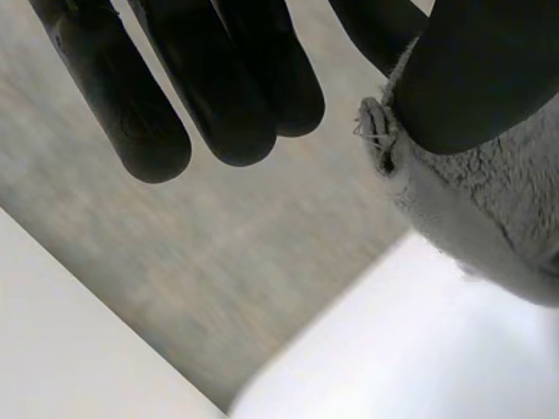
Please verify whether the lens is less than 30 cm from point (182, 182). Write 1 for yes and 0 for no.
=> 0
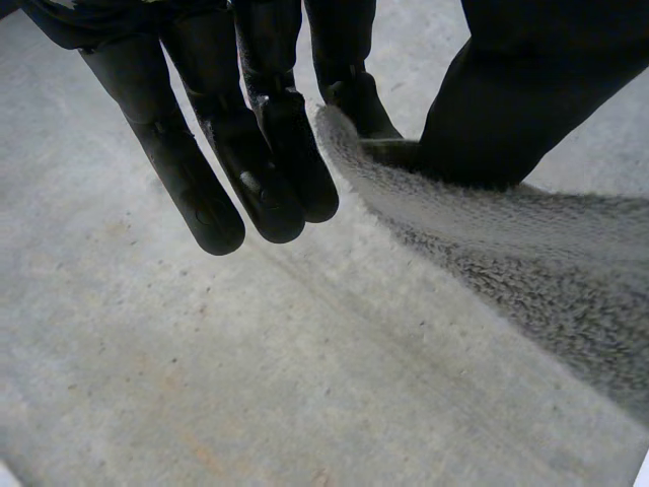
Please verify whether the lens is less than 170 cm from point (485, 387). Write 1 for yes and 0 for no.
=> 1
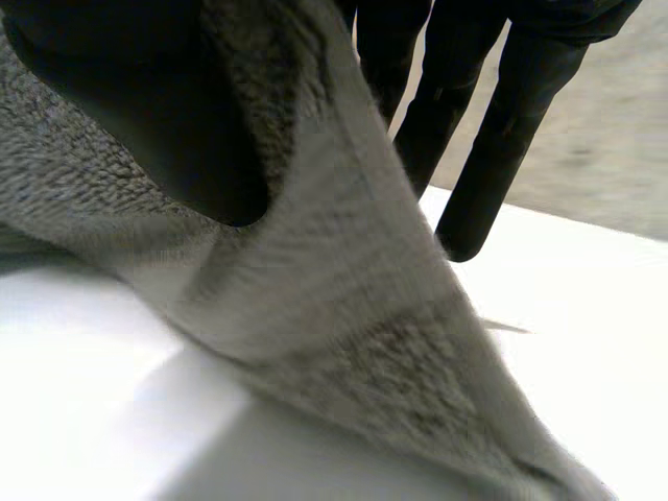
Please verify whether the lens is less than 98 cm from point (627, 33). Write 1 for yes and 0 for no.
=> 1
